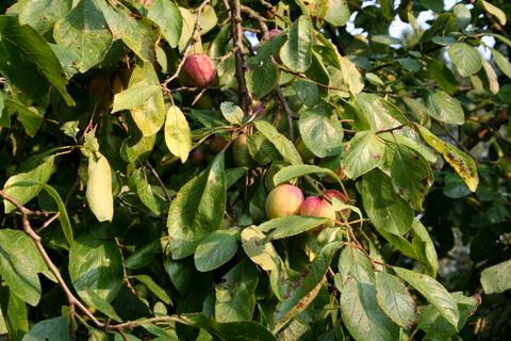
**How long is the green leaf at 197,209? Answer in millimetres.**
About 94 mm.

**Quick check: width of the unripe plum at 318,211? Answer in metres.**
About 0.027 m.

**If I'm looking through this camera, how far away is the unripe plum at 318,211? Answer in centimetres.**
About 69.8 cm.

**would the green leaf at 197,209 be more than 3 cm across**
Yes.

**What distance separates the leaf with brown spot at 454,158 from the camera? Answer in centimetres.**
About 73.2 cm.

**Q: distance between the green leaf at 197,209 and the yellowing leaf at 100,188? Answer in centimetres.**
About 8.0 cm.

